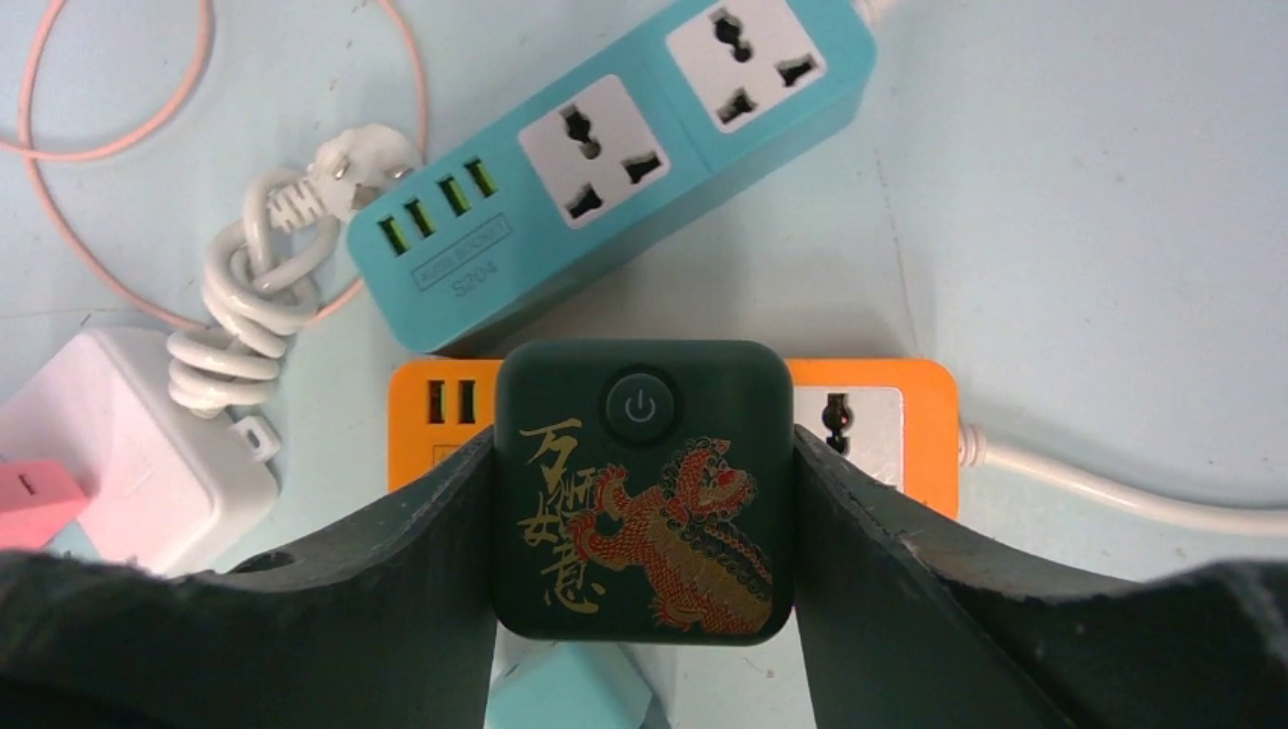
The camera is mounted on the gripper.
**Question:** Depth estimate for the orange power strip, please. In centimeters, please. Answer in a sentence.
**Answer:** From the lens, the orange power strip is about 18 cm away.

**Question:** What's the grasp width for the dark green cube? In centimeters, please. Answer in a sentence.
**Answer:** To grasp the dark green cube, the gripper must open about 5 cm.

